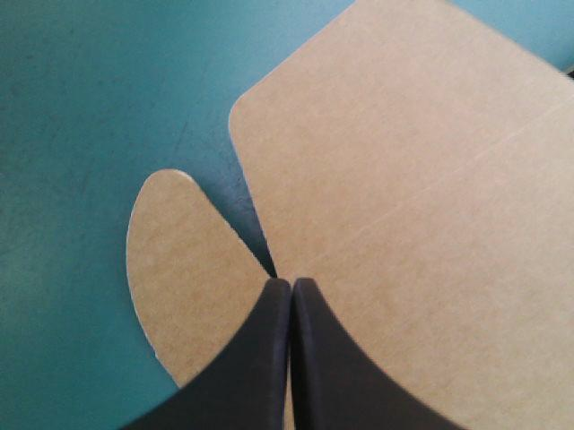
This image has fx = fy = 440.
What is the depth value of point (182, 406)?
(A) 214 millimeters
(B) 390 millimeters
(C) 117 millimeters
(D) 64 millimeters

D

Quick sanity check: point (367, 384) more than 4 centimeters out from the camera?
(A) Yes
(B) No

A

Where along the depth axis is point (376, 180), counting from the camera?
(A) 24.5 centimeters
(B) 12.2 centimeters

A

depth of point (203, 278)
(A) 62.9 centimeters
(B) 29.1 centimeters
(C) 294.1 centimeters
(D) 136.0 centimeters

B

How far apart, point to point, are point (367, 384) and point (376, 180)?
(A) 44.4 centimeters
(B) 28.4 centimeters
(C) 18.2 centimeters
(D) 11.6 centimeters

C

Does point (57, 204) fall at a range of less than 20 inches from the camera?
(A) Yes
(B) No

A

